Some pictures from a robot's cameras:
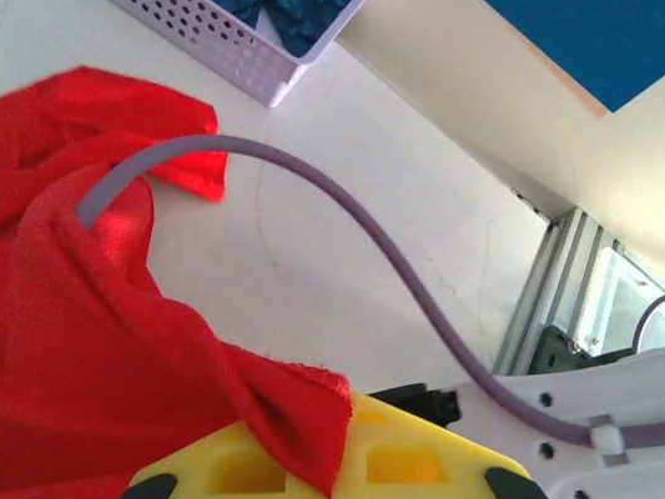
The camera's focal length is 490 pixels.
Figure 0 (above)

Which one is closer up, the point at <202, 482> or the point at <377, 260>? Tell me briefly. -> The point at <202, 482>, I think.
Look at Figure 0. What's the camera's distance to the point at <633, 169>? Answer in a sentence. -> I'd say 24.1 in.
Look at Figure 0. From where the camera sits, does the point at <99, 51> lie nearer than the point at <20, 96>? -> nope
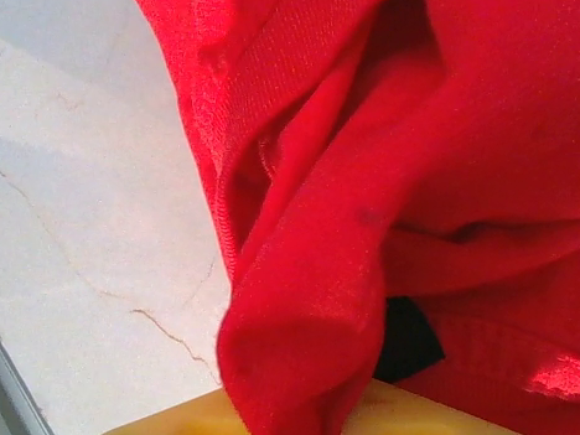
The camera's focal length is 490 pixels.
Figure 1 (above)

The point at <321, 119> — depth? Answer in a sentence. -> It's roughly 3.7 in from the lens.
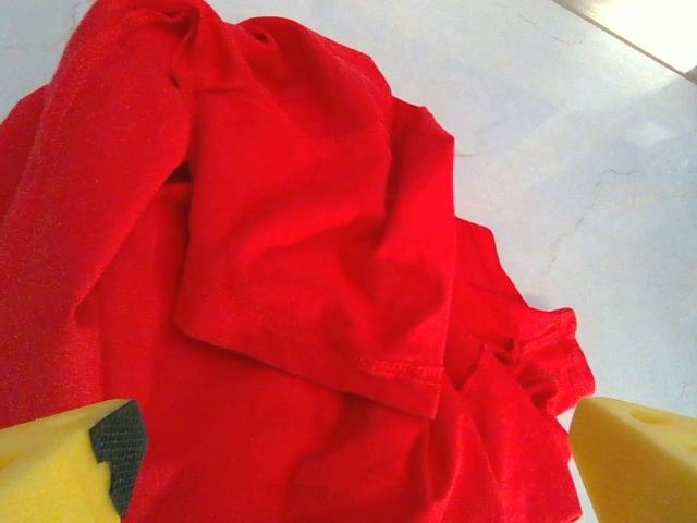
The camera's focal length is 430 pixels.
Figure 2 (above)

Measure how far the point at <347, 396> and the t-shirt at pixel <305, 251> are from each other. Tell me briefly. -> About 2.7 in apart.
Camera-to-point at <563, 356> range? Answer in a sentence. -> It's roughly 11.6 in from the lens.
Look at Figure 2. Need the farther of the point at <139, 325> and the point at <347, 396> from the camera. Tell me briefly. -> the point at <347, 396>
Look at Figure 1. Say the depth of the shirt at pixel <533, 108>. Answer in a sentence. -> It's 3.2 in away.
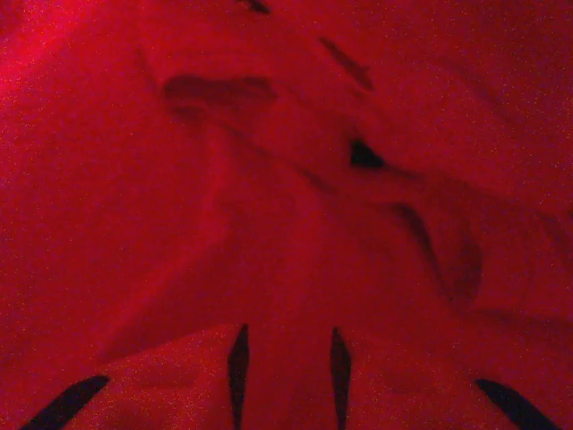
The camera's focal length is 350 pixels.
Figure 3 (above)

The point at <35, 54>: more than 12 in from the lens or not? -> nope
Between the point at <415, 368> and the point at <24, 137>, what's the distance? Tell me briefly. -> roughly 7.2 in
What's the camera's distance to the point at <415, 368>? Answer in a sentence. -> I'd estimate 2.8 in.
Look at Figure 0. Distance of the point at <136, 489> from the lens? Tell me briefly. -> Approximately 2.4 in.
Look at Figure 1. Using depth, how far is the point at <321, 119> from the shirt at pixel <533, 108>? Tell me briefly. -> Roughly 1.5 in in a straight line.
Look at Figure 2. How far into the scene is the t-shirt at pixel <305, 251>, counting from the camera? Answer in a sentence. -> It's 7.2 in away.
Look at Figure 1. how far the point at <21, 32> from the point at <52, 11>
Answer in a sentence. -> I get 1.0 in.
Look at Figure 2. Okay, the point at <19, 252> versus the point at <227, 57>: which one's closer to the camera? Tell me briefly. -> Closer: the point at <19, 252>
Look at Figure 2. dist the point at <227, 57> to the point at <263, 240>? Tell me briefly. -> Estimated: 3.4 in.
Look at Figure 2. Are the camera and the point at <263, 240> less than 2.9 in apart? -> nope
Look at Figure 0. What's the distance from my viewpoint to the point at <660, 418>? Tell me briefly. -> About 6.9 in from the camera.
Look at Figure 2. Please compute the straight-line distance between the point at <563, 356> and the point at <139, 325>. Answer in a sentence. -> It comes to 10.6 in.
